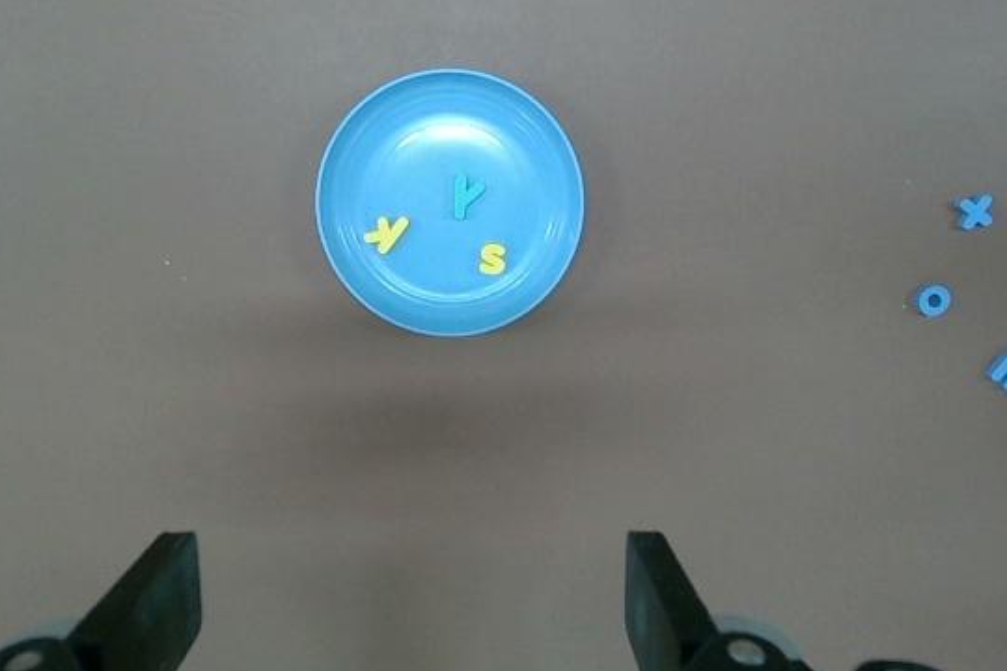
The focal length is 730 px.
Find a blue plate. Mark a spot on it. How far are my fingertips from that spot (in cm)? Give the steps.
Where the fingertips would meet: pixel (415, 547), depth ≈ 16.4 cm
Blue plate: pixel (435, 153), depth ≈ 54.7 cm
Forward = object depth − fingertip depth = 54.7 − 16.4 = 38.3 cm
Right of the fingertips ≈ -0.9 cm
Down from the fingertips ≈ -15.4 cm
Straight-line distance = √(forward² + right² + down²) = √(38.3² + (-0.9)² + (-15.4)²) = 41.3 cm
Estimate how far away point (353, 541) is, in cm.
60.8
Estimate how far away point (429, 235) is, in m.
0.557
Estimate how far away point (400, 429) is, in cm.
59.1
